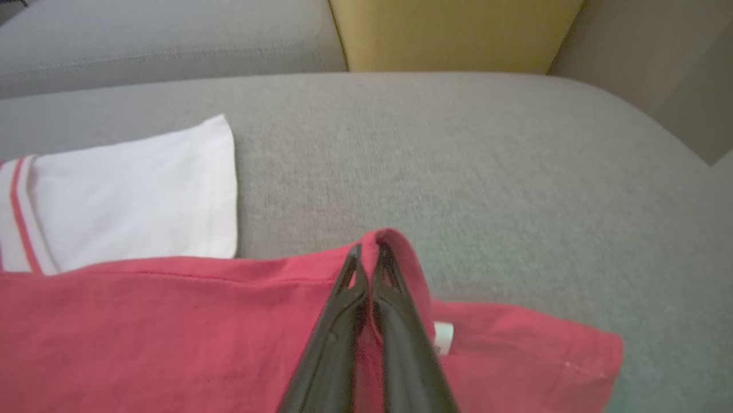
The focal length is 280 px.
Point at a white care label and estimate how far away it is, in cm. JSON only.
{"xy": [444, 327], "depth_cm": 11.0}
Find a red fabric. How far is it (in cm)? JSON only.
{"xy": [161, 334], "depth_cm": 10.5}
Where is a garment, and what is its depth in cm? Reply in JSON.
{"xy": [144, 193], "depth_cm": 14.9}
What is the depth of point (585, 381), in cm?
9.9
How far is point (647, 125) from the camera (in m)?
0.25
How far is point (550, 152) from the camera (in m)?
0.20
